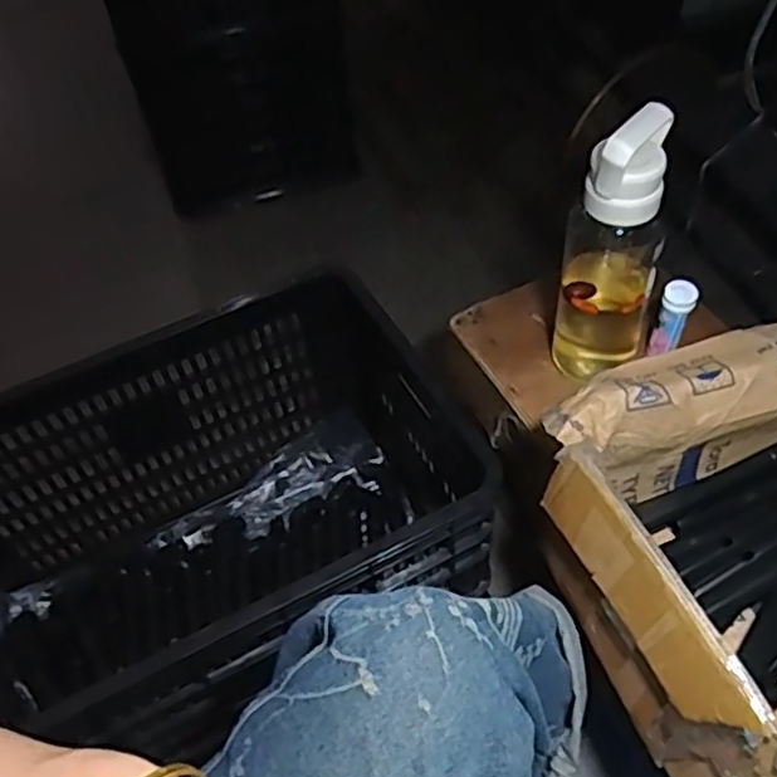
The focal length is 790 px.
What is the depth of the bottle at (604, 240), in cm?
76.3
